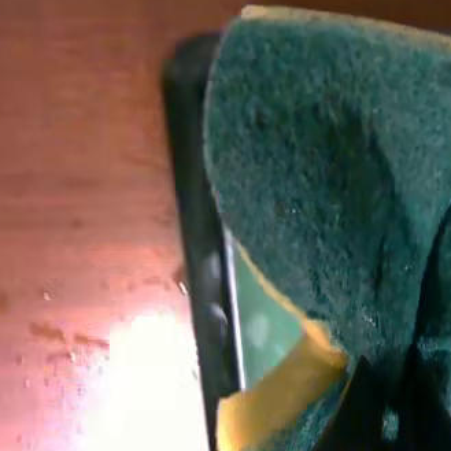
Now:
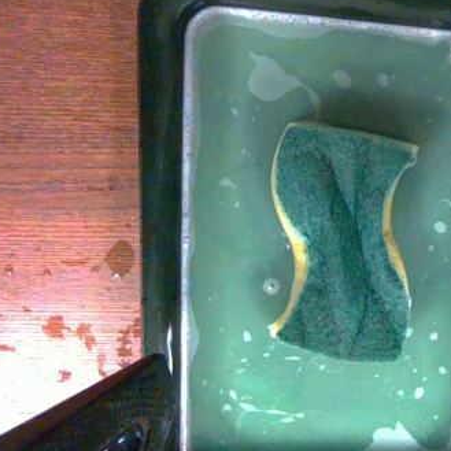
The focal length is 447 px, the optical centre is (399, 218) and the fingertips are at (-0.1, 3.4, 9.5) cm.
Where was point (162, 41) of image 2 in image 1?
[187, 104]
